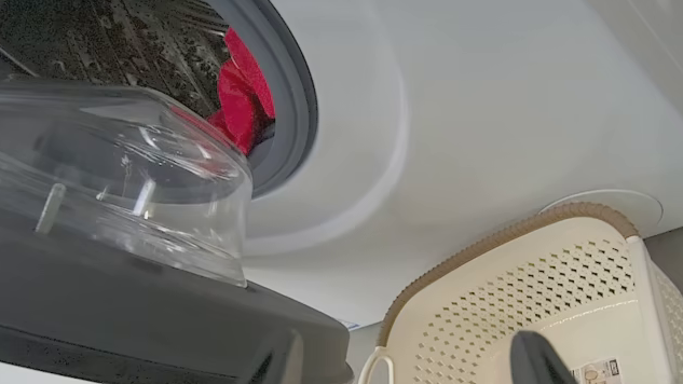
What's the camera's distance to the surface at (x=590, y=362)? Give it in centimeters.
About 47.4 centimeters.

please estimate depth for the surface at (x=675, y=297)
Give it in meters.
About 0.361 meters.

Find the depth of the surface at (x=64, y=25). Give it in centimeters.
About 63.6 centimeters.

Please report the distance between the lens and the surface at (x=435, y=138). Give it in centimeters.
About 39.8 centimeters.

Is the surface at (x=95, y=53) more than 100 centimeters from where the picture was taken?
No.

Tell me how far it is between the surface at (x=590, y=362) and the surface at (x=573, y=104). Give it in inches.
About 10.6 inches.

